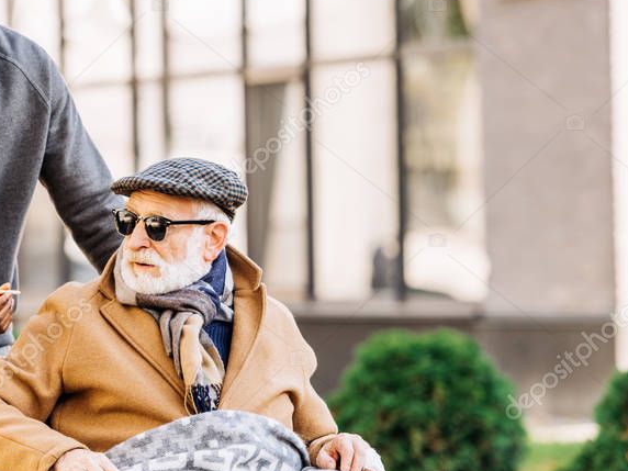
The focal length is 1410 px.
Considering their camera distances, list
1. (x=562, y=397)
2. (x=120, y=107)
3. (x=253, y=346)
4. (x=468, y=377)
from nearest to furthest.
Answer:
(x=253, y=346) → (x=468, y=377) → (x=562, y=397) → (x=120, y=107)

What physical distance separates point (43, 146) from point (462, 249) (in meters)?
8.22

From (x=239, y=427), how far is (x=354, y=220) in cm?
918

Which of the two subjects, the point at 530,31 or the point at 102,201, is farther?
the point at 530,31

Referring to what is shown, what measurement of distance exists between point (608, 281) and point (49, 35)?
6054 mm

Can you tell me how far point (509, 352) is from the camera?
10.8 meters

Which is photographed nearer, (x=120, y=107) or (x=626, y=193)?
(x=626, y=193)

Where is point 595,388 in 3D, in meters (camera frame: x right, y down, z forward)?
(2.01, 1.09, 10.28)

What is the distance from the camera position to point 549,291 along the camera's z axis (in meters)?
10.7

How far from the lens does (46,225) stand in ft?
45.6

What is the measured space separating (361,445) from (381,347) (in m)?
3.92

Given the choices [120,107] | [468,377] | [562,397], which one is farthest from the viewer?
[120,107]

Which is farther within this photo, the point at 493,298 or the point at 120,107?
the point at 120,107

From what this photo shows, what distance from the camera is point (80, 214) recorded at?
3.43 meters

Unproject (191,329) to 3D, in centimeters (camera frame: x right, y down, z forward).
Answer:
(-25, 19, 291)

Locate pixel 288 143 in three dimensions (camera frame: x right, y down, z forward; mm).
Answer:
(-223, -798, 12210)

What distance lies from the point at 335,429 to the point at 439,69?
8537 millimetres

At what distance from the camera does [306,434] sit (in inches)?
123

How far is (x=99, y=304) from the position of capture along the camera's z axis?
9.85 ft

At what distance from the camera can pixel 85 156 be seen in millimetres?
3435

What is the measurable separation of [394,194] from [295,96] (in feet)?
4.17

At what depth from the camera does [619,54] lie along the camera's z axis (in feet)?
34.1

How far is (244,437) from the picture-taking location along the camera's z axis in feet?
9.16
